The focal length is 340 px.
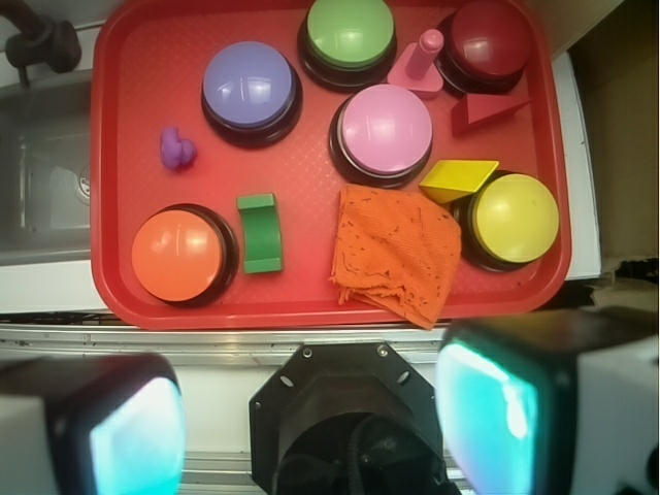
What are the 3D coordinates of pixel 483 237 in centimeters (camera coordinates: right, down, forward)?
(13.8, -1.2, 27.3)

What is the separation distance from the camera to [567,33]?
0.299 m

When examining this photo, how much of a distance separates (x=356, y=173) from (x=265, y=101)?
0.094m

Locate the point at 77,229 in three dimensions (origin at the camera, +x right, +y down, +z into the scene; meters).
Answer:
(-0.235, -0.023, 0.327)

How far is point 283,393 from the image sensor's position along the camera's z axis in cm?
26.6

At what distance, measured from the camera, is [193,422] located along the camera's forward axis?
0.297m

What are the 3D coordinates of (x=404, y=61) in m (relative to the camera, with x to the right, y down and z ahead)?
(0.082, -0.171, 0.296)

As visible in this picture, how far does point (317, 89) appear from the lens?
0.305 meters

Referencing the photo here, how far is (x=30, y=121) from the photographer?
0.330m

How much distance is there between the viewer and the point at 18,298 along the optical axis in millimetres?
312

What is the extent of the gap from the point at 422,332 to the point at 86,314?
31.1cm

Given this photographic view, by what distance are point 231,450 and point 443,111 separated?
1.199ft

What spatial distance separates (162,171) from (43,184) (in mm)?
148

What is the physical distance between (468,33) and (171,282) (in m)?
0.329

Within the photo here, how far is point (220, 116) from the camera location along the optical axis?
0.873 ft

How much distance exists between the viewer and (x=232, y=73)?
26.1 cm

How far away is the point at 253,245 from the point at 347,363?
0.399 ft

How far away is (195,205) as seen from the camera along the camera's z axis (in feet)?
0.941
